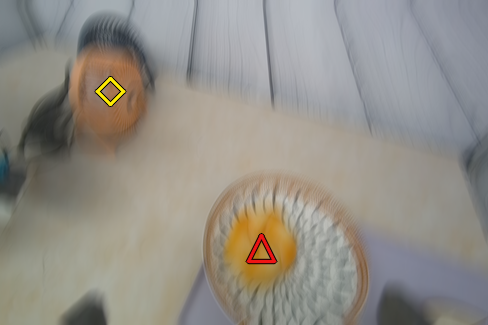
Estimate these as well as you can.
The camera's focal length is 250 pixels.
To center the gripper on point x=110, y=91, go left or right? left
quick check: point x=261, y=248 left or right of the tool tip right
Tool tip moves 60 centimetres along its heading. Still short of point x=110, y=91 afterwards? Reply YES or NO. NO
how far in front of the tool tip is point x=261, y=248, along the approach 16.1 centimetres
